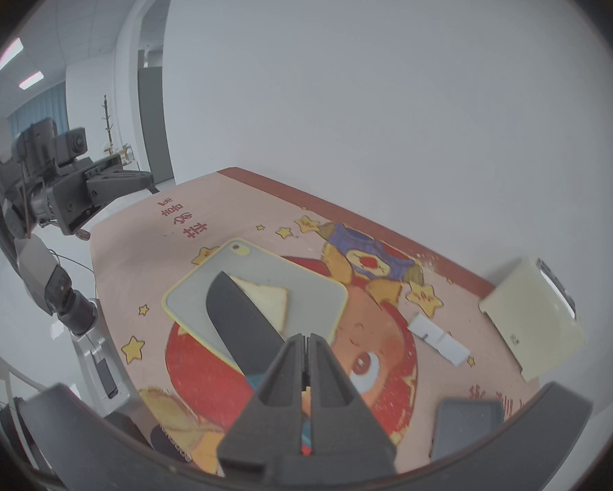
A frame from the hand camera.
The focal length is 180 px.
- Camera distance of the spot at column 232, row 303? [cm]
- ~24.0 centimeters
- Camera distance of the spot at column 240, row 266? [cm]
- ~30.8 centimeters
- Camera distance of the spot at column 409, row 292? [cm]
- ~31.1 centimeters
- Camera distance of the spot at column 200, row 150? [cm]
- ~80.5 centimeters
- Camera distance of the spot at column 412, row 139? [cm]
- ~33.2 centimeters
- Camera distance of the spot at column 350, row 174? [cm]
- ~46.1 centimeters
